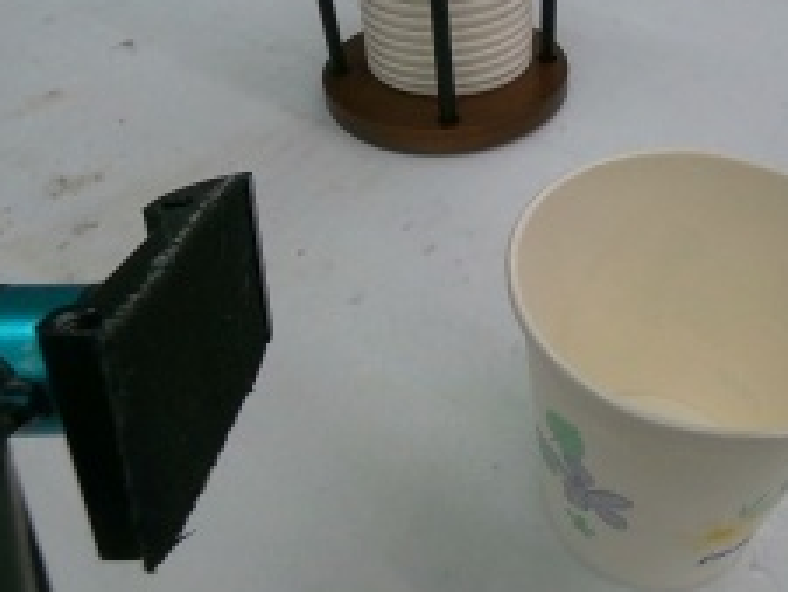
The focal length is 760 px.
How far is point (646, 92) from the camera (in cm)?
32.8
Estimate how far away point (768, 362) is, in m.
0.175
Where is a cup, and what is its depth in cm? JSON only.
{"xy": [691, 390], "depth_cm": 19.6}
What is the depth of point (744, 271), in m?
0.171
